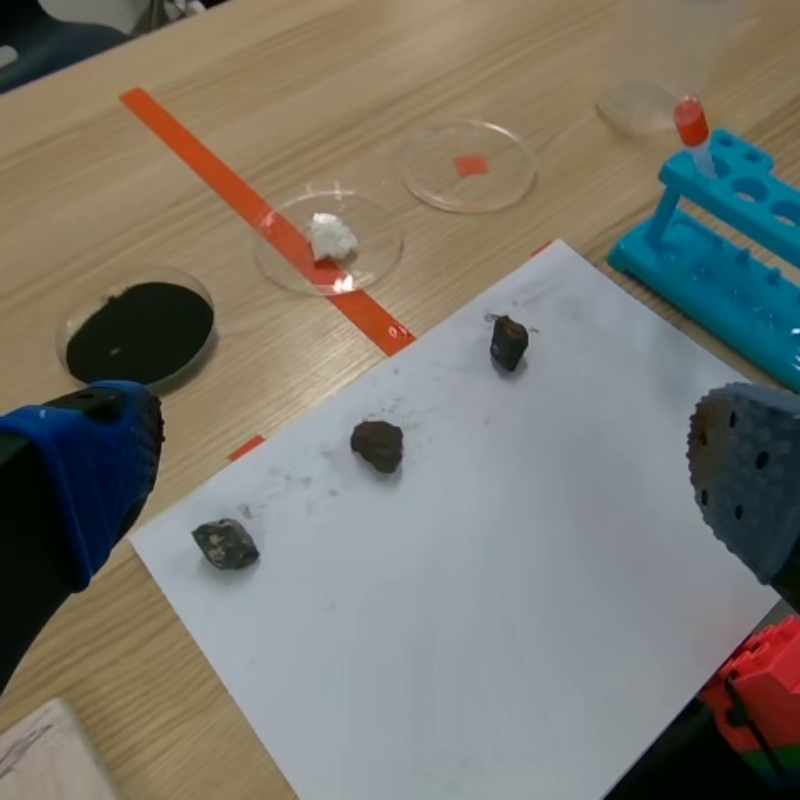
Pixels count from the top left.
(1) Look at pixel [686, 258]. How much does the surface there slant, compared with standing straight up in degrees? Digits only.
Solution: 88
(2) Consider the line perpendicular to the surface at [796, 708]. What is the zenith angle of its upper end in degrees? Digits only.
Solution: 84
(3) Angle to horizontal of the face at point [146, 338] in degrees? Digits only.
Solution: 2
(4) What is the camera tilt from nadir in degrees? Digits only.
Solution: 33
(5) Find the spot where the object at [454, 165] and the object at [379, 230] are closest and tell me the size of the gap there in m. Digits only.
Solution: 0.026
